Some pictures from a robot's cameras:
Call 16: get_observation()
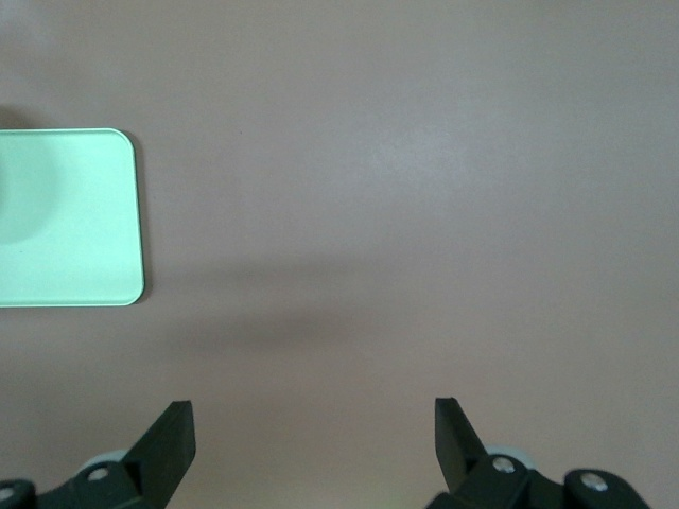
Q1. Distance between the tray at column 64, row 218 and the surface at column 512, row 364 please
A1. 723 millimetres

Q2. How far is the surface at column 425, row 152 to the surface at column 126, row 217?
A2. 457 millimetres

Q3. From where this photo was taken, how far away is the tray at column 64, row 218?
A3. 617 millimetres

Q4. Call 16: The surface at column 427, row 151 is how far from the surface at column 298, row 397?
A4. 426 millimetres

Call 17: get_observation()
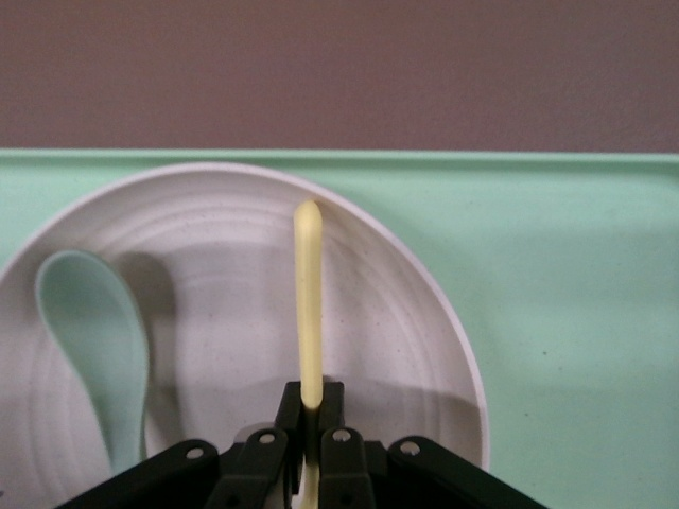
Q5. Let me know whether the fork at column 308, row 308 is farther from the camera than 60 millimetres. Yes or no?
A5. yes

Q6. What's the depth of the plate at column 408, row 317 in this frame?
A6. 159 millimetres

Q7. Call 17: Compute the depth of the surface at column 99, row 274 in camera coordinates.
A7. 156 millimetres

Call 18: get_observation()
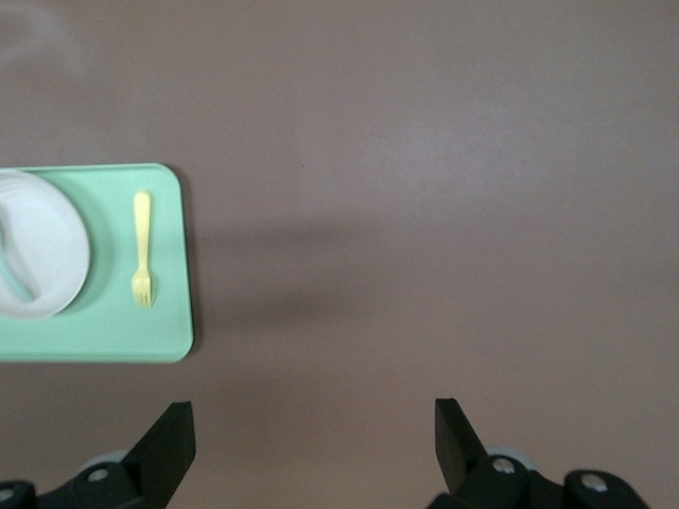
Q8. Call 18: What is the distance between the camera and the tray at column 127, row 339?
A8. 565 millimetres

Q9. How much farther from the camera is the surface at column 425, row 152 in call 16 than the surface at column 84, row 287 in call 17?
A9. 441 millimetres

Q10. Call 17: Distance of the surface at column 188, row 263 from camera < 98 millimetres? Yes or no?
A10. no

